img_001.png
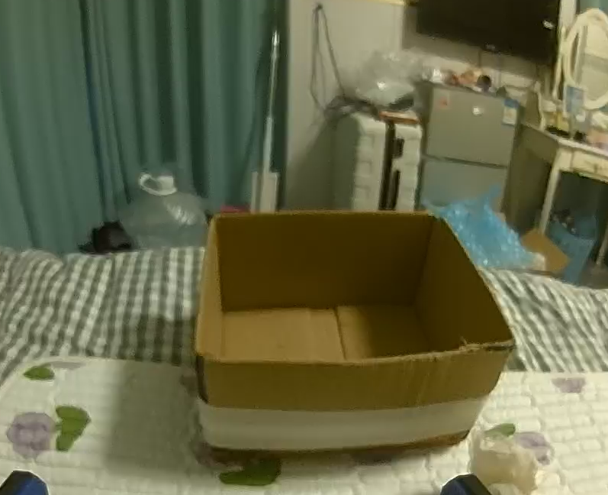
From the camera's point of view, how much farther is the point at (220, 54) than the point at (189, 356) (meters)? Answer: 1.63
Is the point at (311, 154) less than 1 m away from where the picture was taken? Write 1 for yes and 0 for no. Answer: 0
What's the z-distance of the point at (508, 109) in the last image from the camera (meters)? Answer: 1.79
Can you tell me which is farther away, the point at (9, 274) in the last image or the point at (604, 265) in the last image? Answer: point at (604, 265) in the last image
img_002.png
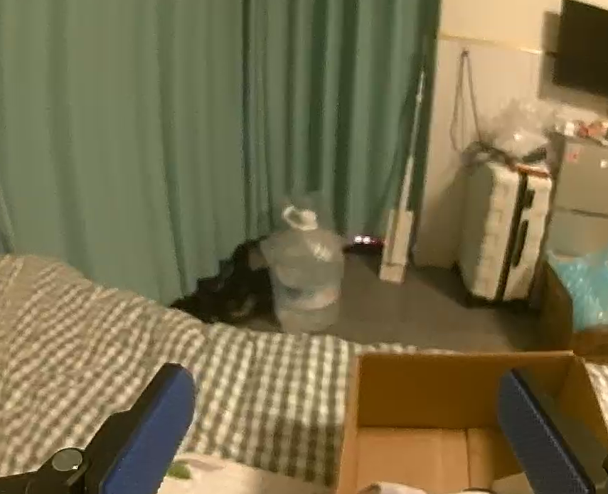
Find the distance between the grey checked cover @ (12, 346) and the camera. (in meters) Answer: 0.51
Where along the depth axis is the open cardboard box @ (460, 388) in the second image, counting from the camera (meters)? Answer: 0.39
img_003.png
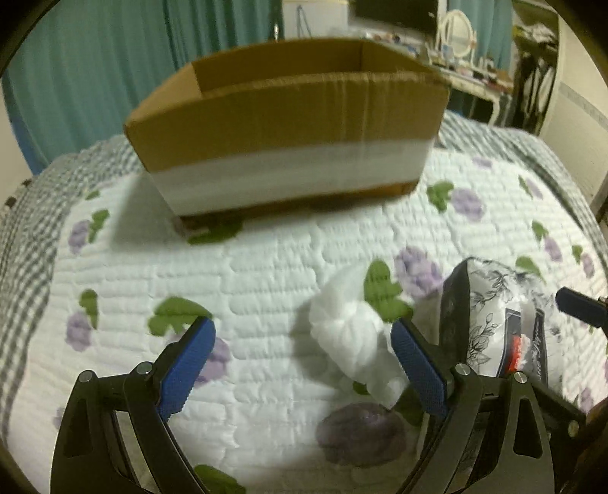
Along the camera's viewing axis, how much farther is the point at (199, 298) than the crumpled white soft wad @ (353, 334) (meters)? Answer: 0.04
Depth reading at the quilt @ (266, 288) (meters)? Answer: 0.15
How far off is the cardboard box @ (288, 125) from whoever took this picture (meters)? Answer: 0.12
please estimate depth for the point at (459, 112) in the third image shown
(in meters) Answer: 1.55
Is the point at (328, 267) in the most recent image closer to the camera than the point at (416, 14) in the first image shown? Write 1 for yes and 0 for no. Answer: 1
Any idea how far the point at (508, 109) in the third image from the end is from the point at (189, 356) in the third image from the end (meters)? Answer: 1.81
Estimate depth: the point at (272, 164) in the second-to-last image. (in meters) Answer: 2.25
